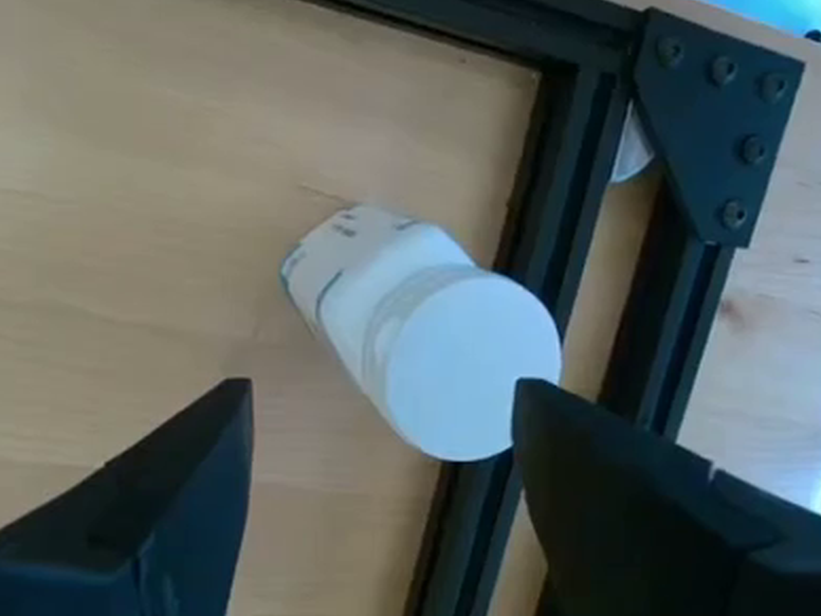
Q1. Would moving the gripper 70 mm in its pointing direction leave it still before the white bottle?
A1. No.

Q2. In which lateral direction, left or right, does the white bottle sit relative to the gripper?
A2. Right.

